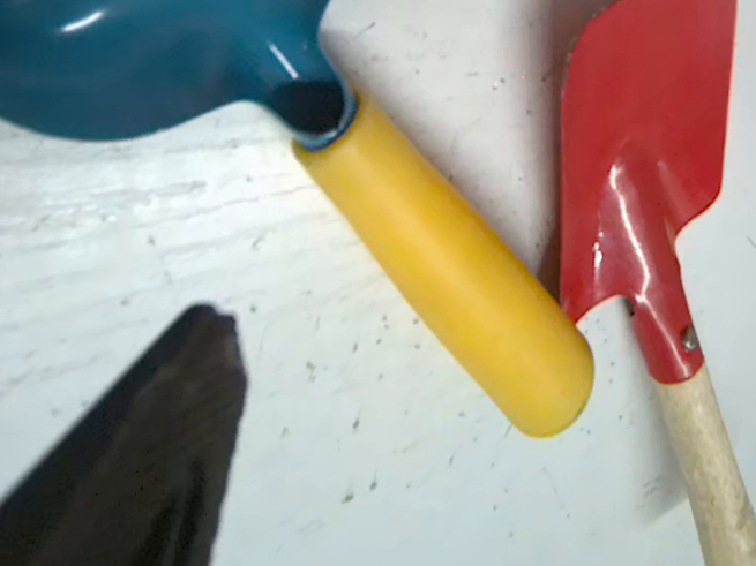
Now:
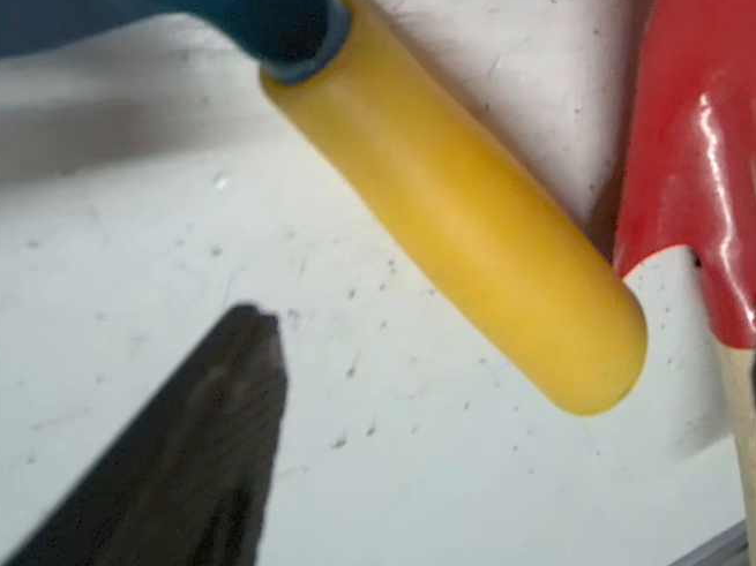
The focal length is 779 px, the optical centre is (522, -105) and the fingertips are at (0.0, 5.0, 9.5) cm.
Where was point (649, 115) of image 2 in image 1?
[575, 179]
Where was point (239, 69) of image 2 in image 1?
[277, 152]
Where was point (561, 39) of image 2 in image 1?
[503, 119]
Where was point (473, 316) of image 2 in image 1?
[452, 344]
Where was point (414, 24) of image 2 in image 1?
[397, 110]
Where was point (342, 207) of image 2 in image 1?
[348, 267]
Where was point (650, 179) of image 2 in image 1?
[583, 236]
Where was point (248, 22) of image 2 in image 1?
[288, 106]
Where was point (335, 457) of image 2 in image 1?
[345, 511]
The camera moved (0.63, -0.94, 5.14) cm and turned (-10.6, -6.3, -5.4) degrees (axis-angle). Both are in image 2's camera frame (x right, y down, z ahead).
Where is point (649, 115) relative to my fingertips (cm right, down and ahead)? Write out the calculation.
In image 1: (575, 179)
Lens distortion: small, but non-square pixels can throw off triangulation
Depth: about 14.8 cm
Right of the camera: about 2.4 cm
Down from the camera: about 3.9 cm
From the fingertips = (right, down, depth) - fingertips = (2.4, 3.9, 14.8) - (0.0, 5.0, 9.5) = (2.4, -1.1, 5.3) cm
Is that point where the fingertips would close? no
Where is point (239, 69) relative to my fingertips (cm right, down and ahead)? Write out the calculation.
In image 1: (277, 152)
Lens distortion: small
Without the rotation = (277, 152) rotated by (10.6, 6.3, 5.4) degrees = (361, -23)
Disparity in x = 361 - 239 = 122 px
Pixels from centre = 361 - 522 = -161 px
Depth = (focal length * move right - pixels from centre * move ahead) / disparity = (779 * 0.63 - (-161) * 5.14) / 122 = (490.77 - (-827.54)) / 122 = 1318.31 / 122 = 10.8 cm
Right of the camera = (x - centre x) * depth / focal length = (239 - 522) * 10.8 / 779 = -3.9 cm
Down from the camera = (y - centre y) * depth / focal length = (69 - (-105)) * 10.8 / 779 = 2.4 cm
From the fingertips = (right, down, depth) - fingertips = (-3.9, 2.4, 10.8) - (0.0, 5.0, 9.5) = (-3.9, -2.6, 1.3) cm
Is that point where the fingertips would close? no
